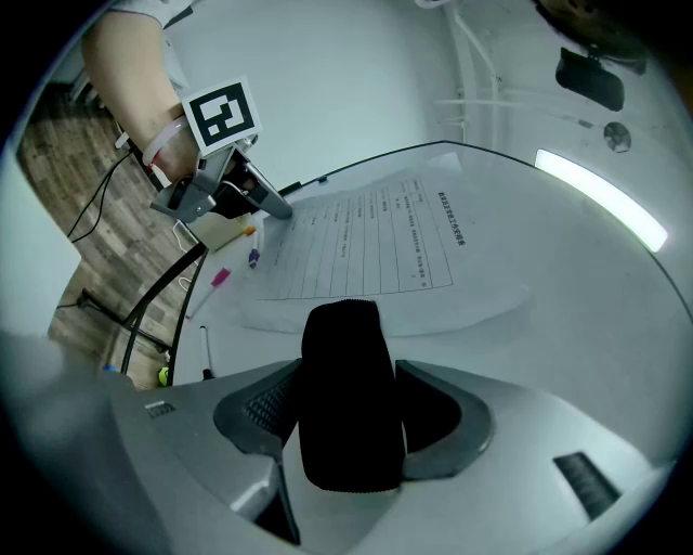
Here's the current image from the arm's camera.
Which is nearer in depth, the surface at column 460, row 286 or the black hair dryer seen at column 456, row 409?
no black hair dryer in view
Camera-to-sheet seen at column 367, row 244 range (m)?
0.186
